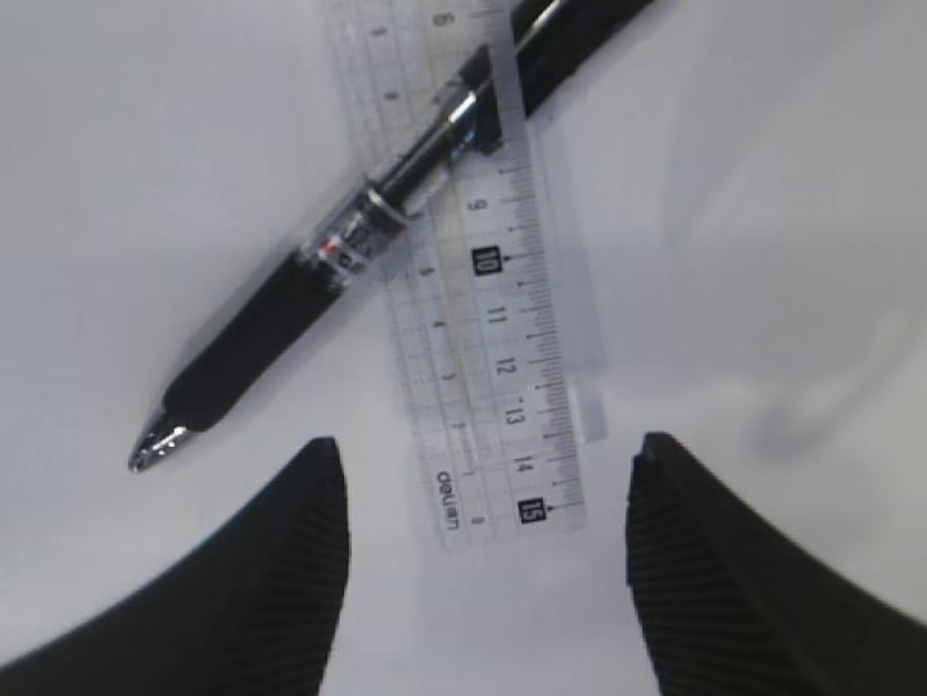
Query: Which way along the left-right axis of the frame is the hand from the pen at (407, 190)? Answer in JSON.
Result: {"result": "right"}
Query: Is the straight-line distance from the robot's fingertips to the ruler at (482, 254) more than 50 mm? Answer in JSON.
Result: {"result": false}
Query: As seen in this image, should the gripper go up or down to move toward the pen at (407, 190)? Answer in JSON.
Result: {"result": "up"}
